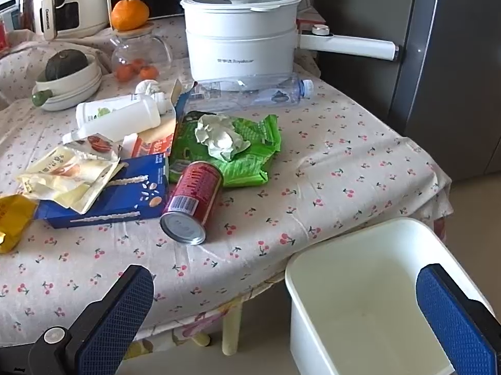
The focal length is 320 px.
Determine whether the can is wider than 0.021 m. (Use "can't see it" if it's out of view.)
yes
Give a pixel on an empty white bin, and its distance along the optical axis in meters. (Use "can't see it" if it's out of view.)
[365, 314], 0.512 m
